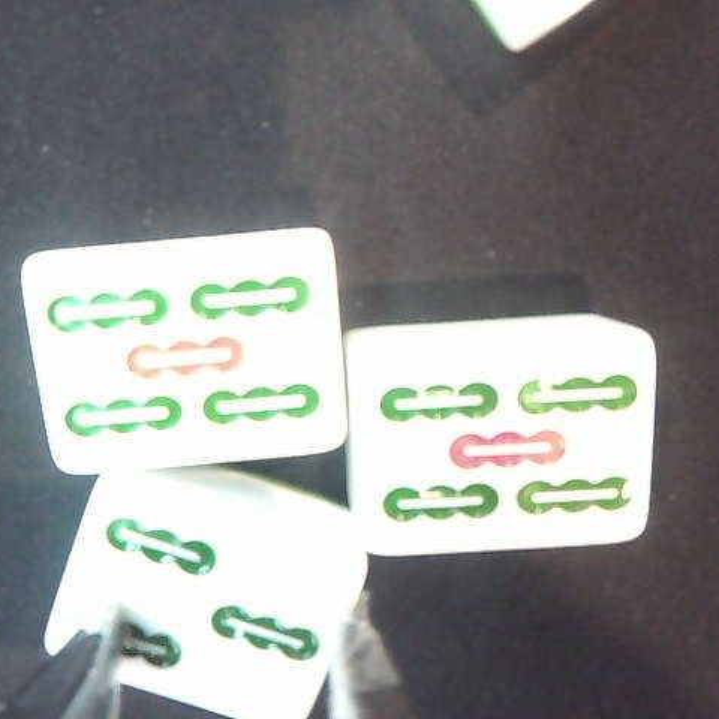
Give the horizontal offset in the image from the fingertips to the five-bar tile at pixel column 183, row 349. Measure in m. Answer in JSON. Count right as positive.
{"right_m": -0.007}
What's the vertical misalignment between the gripper heading and the five-bar tile at pixel column 183, row 349, seen in the wrist cam in m? Answer in JSON. Count down as positive.
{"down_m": -0.032}
